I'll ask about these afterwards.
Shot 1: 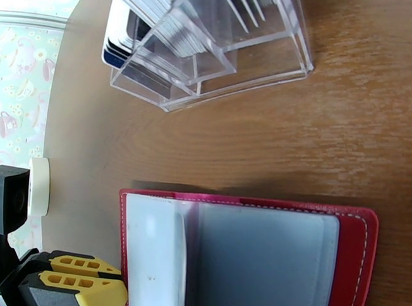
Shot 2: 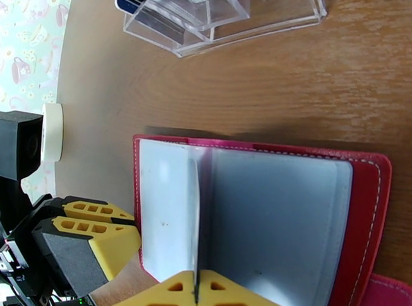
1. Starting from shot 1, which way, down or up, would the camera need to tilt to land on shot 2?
down
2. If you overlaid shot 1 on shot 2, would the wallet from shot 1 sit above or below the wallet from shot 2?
below
